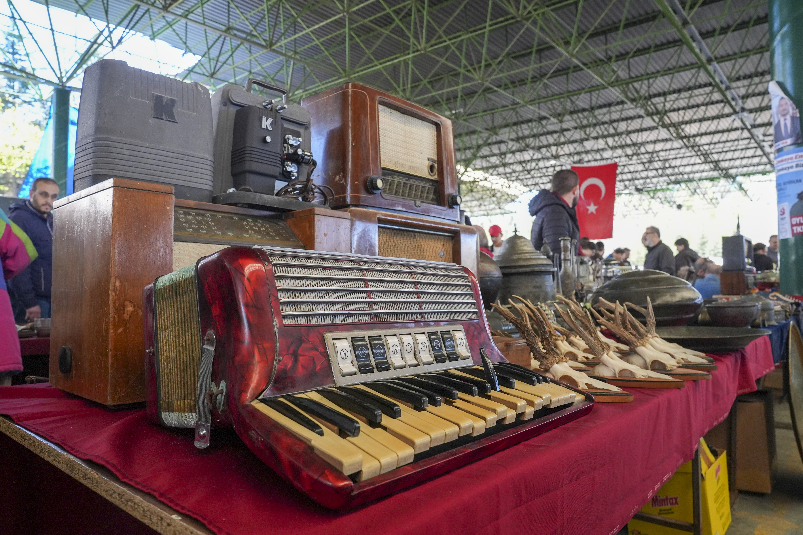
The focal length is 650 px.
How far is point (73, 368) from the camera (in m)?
0.944
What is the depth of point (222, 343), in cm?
68.5
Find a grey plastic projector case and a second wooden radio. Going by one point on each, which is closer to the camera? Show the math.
Grey plastic projector case: at (143, 130), depth ≈ 97.6 cm
Second wooden radio: at (383, 153), depth ≈ 131.5 cm
Depths: 97.6 < 131.5
Answer: grey plastic projector case
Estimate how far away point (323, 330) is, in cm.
74.5
